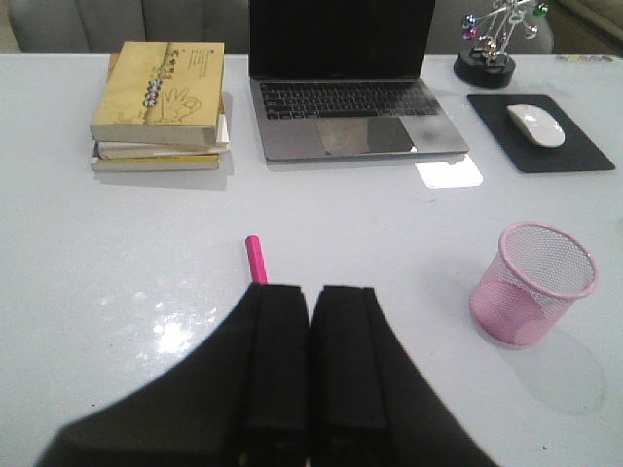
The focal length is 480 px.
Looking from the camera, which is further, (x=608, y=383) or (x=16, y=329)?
(x=608, y=383)

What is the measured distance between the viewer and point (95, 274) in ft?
1.609

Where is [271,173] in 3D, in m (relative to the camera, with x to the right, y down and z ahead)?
(-0.055, -0.051, 0.629)

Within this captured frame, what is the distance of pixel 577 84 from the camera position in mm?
905

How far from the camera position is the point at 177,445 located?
62 mm

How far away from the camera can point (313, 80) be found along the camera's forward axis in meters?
0.790

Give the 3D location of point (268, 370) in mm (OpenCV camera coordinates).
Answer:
(-8, 27, 83)

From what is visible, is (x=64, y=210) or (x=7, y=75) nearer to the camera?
(x=64, y=210)

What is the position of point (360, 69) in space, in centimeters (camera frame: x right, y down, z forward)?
(8.1, -24.0, 80.6)

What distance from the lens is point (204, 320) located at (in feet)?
1.533

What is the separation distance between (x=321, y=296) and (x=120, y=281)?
0.430m

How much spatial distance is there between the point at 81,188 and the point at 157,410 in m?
0.566

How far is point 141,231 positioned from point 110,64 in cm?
31.9

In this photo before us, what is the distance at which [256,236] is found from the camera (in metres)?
0.531

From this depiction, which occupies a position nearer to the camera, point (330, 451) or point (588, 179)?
point (330, 451)

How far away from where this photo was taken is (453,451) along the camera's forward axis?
0.067 m

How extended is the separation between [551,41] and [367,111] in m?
0.534

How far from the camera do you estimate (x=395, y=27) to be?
77.6 centimetres

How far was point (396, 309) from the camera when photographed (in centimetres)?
50.2

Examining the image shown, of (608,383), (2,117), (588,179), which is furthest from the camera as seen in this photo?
(588,179)

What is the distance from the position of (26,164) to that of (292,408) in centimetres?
62.7

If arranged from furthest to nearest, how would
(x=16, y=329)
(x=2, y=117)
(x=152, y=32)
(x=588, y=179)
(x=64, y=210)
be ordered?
(x=152, y=32)
(x=588, y=179)
(x=2, y=117)
(x=64, y=210)
(x=16, y=329)

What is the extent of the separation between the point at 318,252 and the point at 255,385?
1.531 ft
